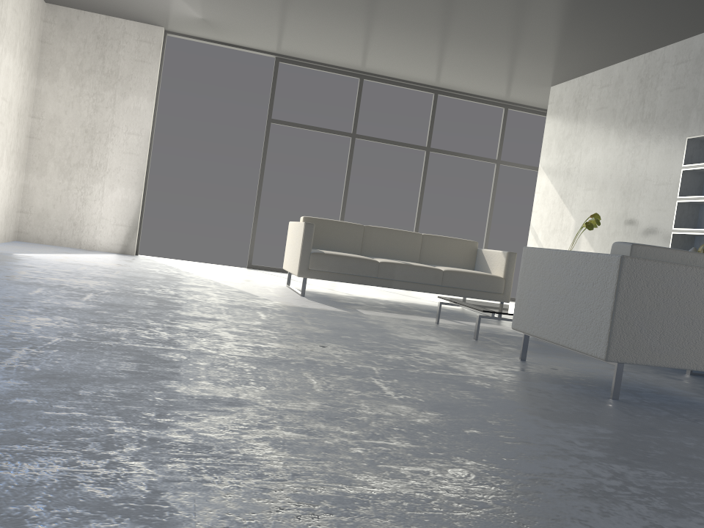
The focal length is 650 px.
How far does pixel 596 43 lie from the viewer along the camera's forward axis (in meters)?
5.70

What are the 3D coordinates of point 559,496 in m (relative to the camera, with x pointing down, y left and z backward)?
(0.52, -0.46, -1.46)

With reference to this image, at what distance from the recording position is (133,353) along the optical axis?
2286 millimetres

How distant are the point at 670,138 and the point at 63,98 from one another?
19.3 ft

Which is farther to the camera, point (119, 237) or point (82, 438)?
point (119, 237)

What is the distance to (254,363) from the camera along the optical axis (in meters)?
2.40

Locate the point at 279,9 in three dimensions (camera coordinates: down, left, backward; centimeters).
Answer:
(-233, 66, -593)

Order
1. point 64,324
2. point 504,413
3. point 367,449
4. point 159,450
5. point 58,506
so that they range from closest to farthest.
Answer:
point 58,506
point 159,450
point 367,449
point 504,413
point 64,324

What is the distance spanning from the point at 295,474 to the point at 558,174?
20.2ft

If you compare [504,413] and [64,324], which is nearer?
[504,413]

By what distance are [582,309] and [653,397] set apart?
0.50 meters

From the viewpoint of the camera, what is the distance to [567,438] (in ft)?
6.48

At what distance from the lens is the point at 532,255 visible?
331cm

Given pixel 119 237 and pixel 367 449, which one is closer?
pixel 367 449

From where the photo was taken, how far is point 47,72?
266 inches

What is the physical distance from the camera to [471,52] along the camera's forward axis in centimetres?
642

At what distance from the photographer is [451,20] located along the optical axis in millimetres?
5628

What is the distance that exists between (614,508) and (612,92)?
5.54 m

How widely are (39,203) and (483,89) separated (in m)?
5.16

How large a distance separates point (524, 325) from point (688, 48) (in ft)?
11.2

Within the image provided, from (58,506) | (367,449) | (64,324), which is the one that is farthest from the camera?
(64,324)

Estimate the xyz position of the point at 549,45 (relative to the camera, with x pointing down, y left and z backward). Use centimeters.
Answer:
(-198, -179, -590)

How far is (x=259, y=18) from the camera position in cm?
628
